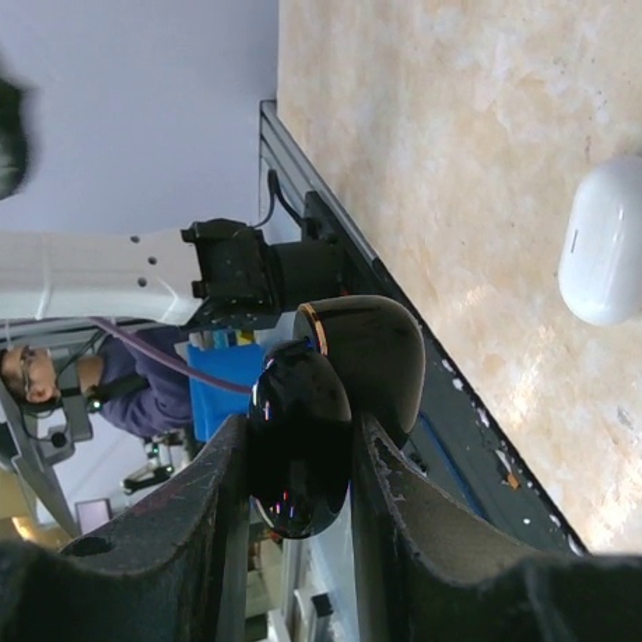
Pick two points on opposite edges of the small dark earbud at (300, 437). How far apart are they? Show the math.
Physical span ≈ 4.3 cm
Edge pixels: (300, 339), (300, 537)
Span in the image = 537 − 339 = 198 px
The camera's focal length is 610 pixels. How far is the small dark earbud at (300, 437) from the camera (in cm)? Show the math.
Distance from the camera = focal length × physical span ÷ span in the image = 610 × 4.3 ÷ 198 = 13.2 cm
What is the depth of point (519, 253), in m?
0.314
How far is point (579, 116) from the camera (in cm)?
25.8
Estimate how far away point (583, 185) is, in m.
0.234
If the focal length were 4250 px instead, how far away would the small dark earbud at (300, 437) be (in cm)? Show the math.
Distance from the camera = focal length × physical span ÷ span in the image = 4250 × 4.3 ÷ 198 = 92.3 cm
